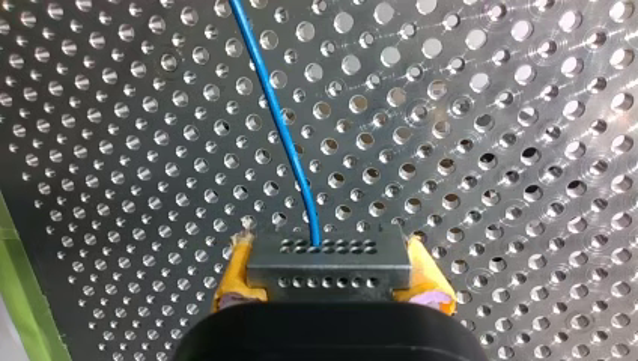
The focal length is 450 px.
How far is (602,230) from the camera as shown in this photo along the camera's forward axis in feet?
0.761

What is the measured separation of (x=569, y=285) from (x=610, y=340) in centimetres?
4.3

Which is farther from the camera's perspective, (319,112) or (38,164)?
(38,164)

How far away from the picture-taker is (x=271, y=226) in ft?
0.906

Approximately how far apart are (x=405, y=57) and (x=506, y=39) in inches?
1.81

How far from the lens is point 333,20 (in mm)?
224

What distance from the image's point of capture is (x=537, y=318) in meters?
0.258

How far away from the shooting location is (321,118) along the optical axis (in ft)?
0.799

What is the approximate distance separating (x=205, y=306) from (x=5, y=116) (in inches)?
7.00

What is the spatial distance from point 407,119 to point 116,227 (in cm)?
20.3

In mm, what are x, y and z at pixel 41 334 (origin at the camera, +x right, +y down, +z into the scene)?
(-223, 113, 362)

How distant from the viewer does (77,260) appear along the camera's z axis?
32.3 cm

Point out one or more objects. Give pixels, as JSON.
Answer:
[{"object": "blue cable", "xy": [276, 115]}]

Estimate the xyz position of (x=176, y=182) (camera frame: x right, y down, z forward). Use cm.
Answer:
(-8.9, -0.6, 27.9)

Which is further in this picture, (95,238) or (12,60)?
(95,238)

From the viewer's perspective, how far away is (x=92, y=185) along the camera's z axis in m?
0.296

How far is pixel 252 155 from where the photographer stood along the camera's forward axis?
0.261m

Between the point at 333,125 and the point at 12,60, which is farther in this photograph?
the point at 12,60
